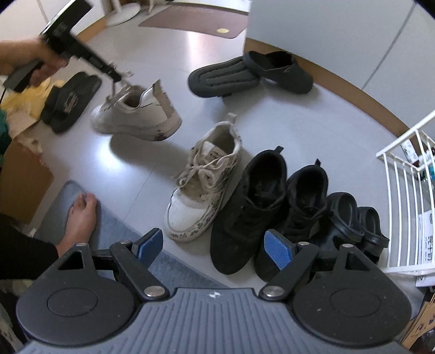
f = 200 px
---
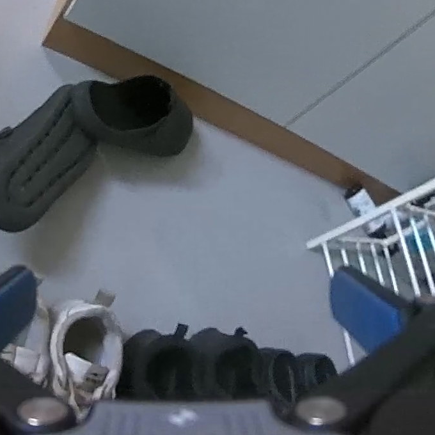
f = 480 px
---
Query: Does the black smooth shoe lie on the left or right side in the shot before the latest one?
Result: right
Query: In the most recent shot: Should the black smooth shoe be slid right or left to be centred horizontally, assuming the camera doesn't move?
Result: right
